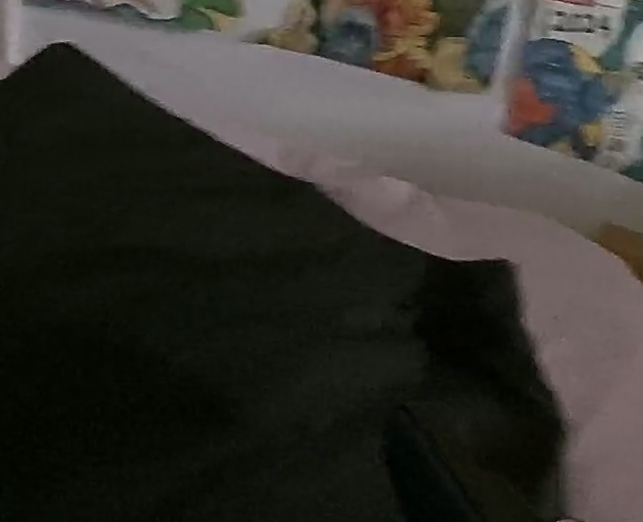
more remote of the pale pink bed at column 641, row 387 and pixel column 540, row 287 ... Pixel column 540, row 287.
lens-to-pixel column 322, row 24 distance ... 56 centimeters.
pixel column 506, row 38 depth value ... 53 centimeters.
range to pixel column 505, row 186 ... 59 centimeters.
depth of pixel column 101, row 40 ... 58 centimeters.
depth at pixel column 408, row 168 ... 60 centimeters.
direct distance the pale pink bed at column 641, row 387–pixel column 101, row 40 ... 59 centimeters.
